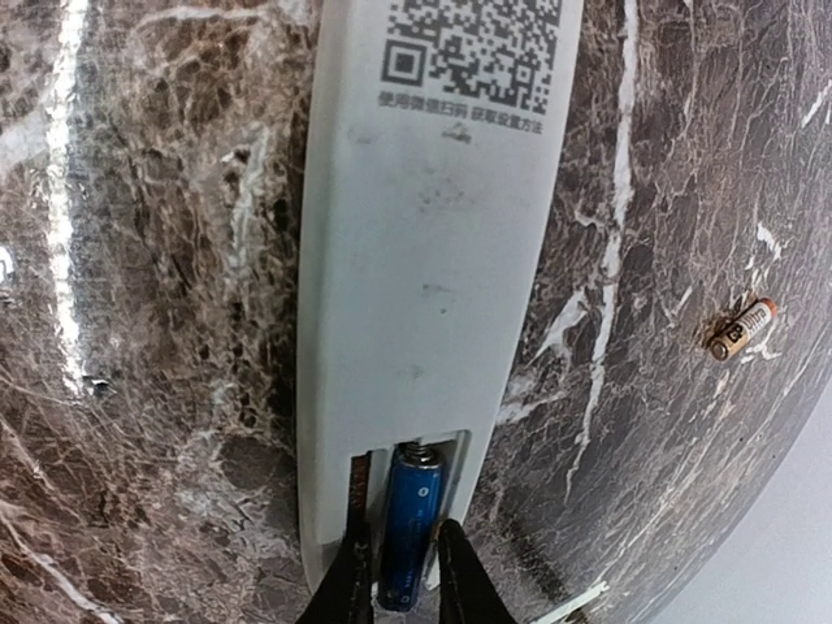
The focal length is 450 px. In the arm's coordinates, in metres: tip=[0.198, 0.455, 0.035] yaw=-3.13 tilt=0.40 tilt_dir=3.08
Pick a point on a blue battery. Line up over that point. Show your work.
Blue battery: pixel (410, 507)
Spot straight below the gripper: (405, 539)
Gap right in the picture: about 0.000 m
Gap up in the picture: about 0.016 m
Picture right, in the arm's axes = (cos(yaw), sin(yaw)) = (cos(-3.13), sin(-3.13)) = (-1.000, -0.012)
Picture up, in the arm's axes = (-sin(yaw), cos(yaw)) = (0.012, -1.000)
Move = gap right * picture right + gap up * picture up = 0.000 * (-1.000, -0.012) + 0.016 * (0.012, -1.000) = (0.000, -0.016) m
Target = tip + move = (0.198, 0.455) + (0.000, -0.016) = (0.198, 0.439) m
Length of the move = sqrt(0.000^2 + (-0.016)^2) = 0.016 m
Lined up already (within 0.02 m)? 0.016 < 0.02, so yes
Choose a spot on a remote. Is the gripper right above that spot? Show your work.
Remote: pixel (430, 299)
Spot straight below the gripper: (405, 539)
Gap right in the picture: about 0.003 m
Gap up in the picture: about 0.062 m
Picture right, in the arm's axes = (cos(yaw), sin(yaw)) = (cos(-3.13), sin(-3.13)) = (-1.000, -0.012)
Picture up, in the arm's axes = (-sin(yaw), cos(yaw)) = (0.012, -1.000)
Move = gap right * picture right + gap up * picture up = 0.003 * (-1.000, -0.012) + 0.062 * (0.012, -1.000) = (-0.002, -0.062) m
Target = tip + move = (0.198, 0.455) + (-0.002, -0.062) = (0.196, 0.393) m
Length of the move = sqrt((-0.002)^2 + (-0.062)^2) = 0.062 m
Lined up (within 0.02 m)? 0.062 >= 0.02, so no
